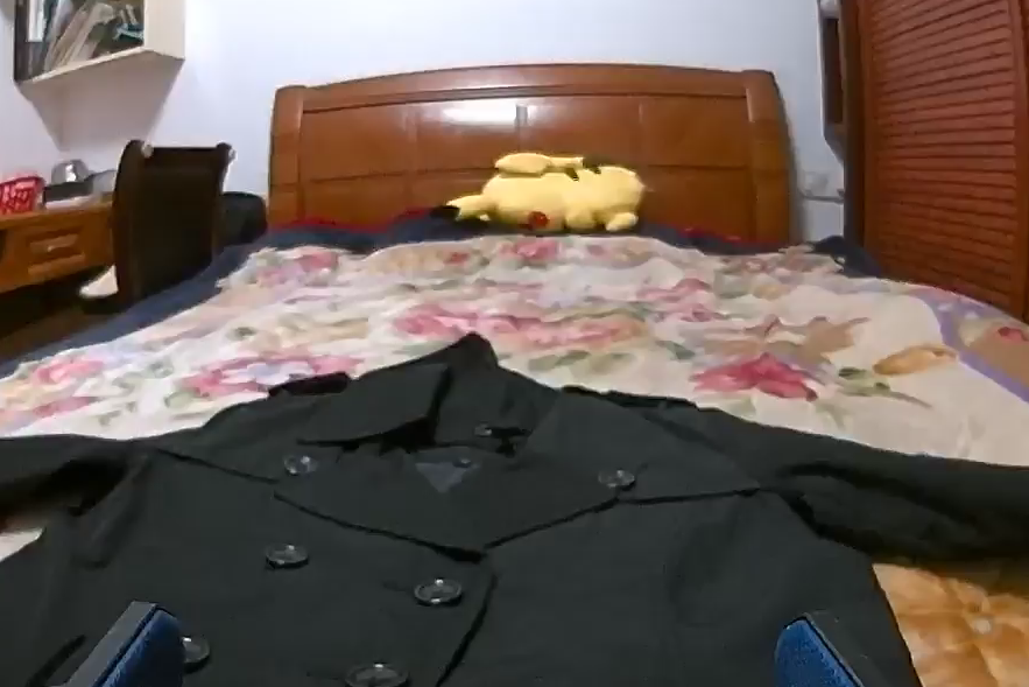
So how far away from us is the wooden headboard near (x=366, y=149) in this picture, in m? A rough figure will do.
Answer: approximately 1.87 meters
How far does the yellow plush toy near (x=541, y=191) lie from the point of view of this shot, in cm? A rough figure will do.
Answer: approximately 164 centimeters
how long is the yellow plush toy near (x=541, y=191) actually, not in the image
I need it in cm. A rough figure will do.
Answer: approximately 37 centimeters
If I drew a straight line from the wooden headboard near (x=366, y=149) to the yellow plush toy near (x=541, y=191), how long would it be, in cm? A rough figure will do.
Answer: approximately 55 centimeters
